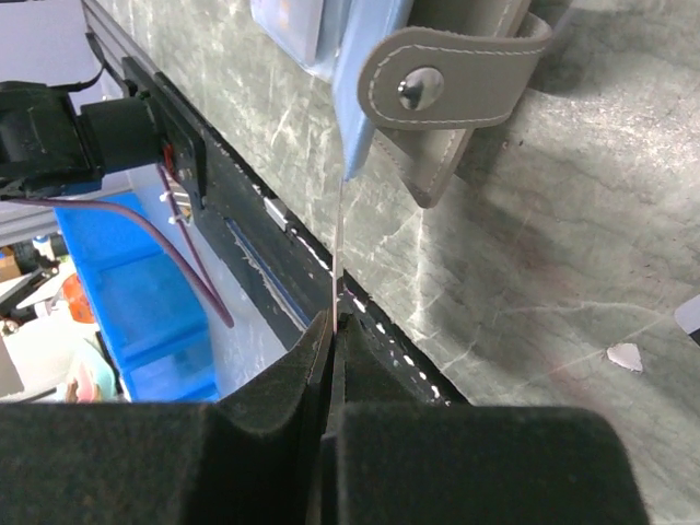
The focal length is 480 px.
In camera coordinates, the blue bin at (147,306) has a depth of 59.7 cm.
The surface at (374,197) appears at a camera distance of 20.8 cm.
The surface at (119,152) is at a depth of 41.7 cm.
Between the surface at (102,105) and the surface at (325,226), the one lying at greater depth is the surface at (102,105).
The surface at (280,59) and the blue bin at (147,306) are 45.1 cm apart.
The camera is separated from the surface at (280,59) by 23.6 cm.
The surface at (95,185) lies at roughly 41.4 cm from the camera.
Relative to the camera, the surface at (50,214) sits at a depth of 72.2 cm.
